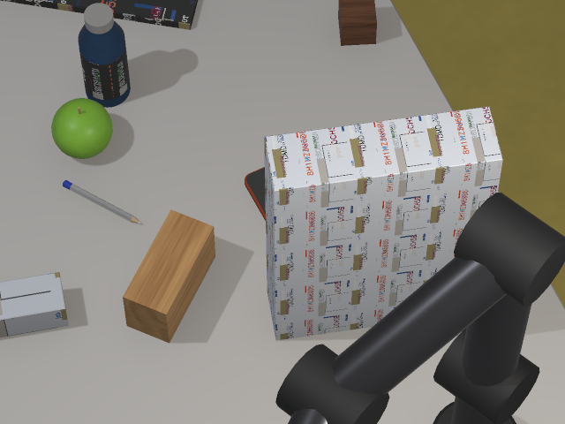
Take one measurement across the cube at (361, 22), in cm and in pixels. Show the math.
True size: about 4.0 cm
Endpoints: (339, 22), (376, 22)
Apparent size = 376 - 339 = 37 px
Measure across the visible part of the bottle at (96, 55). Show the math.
True size: about 4.8 cm
Endpoints: (80, 58), (126, 52)
Apparent size = sqrt((126 - 80)^2 + (58 - 52)^2) = 46 px
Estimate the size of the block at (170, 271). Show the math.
True size: about 12.5 cm
Endpoints: (140, 330), (198, 220)
Apparent size = sqrt((198 - 140)^2 + (330 - 220)^2) = 124 px
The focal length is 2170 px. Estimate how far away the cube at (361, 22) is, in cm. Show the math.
Distance from the camera = focal length * true size / apparent size = 2170 * 4.0 / 37 = 234.6 cm
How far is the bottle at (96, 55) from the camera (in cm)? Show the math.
Distance from the camera = focal length * true size / apparent size = 2170 * 4.8 / 46 = 226.4 cm
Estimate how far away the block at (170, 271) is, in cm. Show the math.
Distance from the camera = focal length * true size / apparent size = 2170 * 12.5 / 124 = 218.8 cm
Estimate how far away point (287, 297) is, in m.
2.11
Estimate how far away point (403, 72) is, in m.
2.35
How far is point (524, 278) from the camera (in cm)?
175.3
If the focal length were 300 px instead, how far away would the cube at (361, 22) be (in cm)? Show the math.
Distance from the camera = focal length * true size / apparent size = 300 * 4.0 / 37 = 32.4 cm
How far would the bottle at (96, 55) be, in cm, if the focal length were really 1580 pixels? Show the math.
Distance from the camera = focal length * true size / apparent size = 1580 * 4.8 / 46 = 164.9 cm
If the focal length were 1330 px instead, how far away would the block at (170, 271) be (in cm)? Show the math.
Distance from the camera = focal length * true size / apparent size = 1330 * 12.5 / 124 = 134.1 cm
